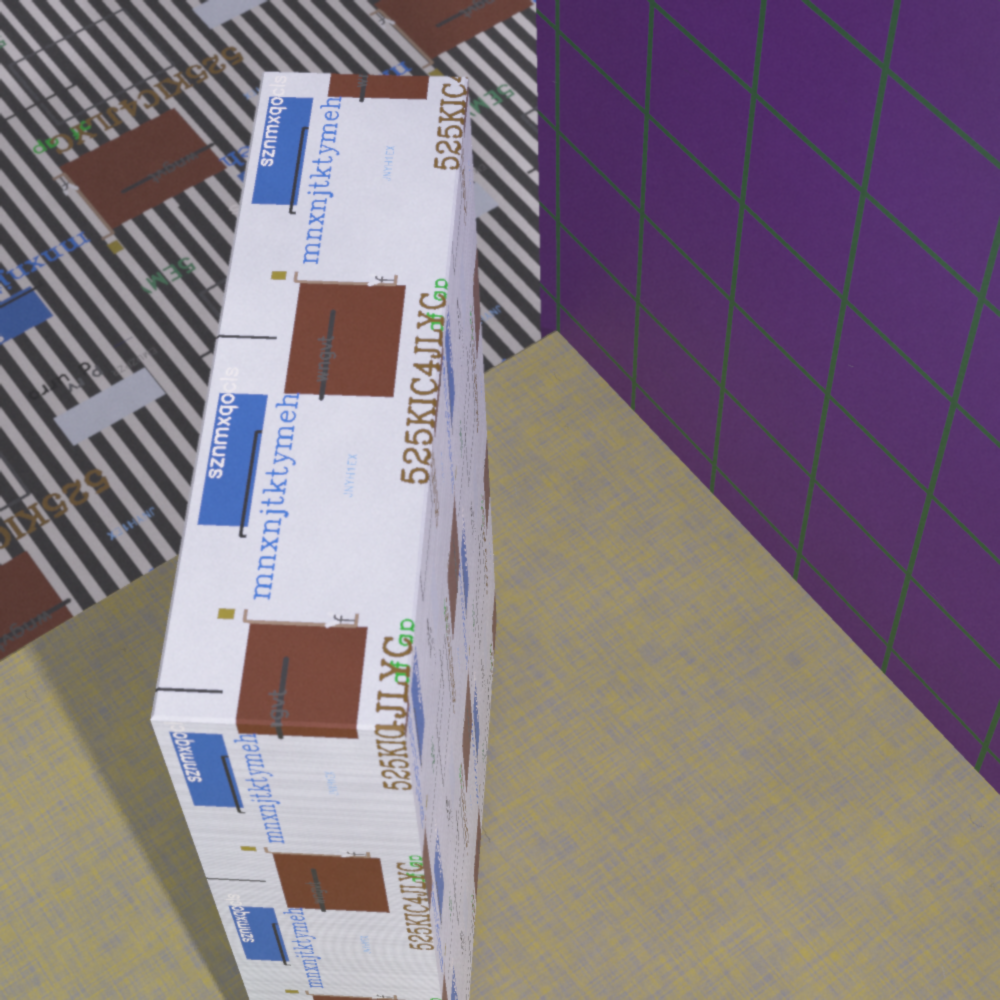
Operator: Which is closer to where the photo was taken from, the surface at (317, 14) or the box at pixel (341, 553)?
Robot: The box at pixel (341, 553).
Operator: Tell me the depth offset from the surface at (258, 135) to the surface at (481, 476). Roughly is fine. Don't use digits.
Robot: Five inches.
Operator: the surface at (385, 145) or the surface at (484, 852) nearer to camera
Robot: The surface at (385, 145).
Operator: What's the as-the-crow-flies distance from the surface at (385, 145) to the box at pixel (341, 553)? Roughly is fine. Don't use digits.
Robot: Five inches.
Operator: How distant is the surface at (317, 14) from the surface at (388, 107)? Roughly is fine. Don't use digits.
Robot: Sixty-eight inches.
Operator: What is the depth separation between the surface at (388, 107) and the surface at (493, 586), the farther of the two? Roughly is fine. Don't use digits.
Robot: Nine inches.
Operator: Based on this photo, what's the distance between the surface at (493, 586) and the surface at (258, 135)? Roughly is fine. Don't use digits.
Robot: Ten inches.
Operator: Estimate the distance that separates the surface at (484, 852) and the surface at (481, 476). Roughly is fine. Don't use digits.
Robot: Six inches.
